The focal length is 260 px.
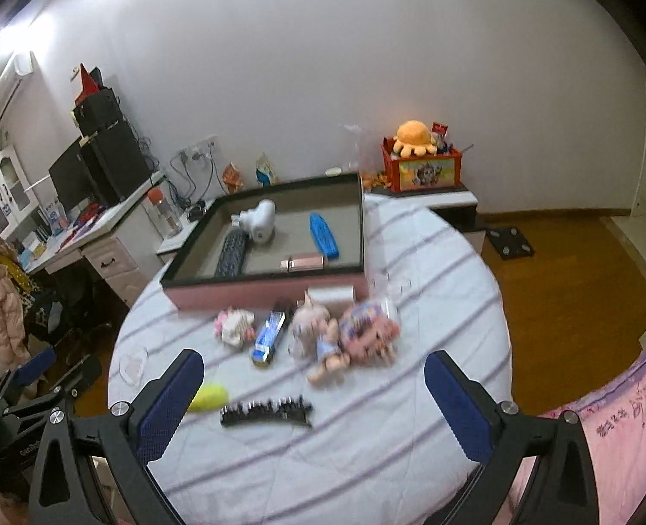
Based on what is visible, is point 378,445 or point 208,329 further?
point 208,329

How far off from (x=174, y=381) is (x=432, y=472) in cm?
20.3

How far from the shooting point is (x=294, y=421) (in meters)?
0.210

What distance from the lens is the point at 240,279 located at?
29.6 centimetres

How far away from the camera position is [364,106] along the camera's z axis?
1042 millimetres

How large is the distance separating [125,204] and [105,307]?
1.149m

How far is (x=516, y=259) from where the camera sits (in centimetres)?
116.4

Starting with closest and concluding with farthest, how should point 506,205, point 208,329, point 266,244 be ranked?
point 208,329
point 266,244
point 506,205

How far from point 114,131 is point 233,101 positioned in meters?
0.610

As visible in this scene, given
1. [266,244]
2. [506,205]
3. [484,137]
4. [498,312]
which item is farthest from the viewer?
[506,205]

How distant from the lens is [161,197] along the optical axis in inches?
41.22

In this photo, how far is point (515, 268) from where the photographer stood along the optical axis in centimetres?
112.4

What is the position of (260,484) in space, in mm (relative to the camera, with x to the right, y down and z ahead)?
(-53, 191, 165)

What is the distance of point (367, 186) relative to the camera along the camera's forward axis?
3.704ft

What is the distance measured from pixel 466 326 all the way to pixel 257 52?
1.248 m

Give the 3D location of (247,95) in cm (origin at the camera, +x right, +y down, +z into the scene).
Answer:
(-33.5, -77.2, 100.4)

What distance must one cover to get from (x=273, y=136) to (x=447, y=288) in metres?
1.125

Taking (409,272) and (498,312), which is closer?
(498,312)

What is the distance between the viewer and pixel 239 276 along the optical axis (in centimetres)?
29.4

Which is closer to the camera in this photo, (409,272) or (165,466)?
(165,466)

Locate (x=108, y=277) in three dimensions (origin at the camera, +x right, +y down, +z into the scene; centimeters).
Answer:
(-105.0, 5.8, 98.7)

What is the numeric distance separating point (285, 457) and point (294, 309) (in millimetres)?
173

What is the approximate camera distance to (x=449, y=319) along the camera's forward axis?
255 millimetres
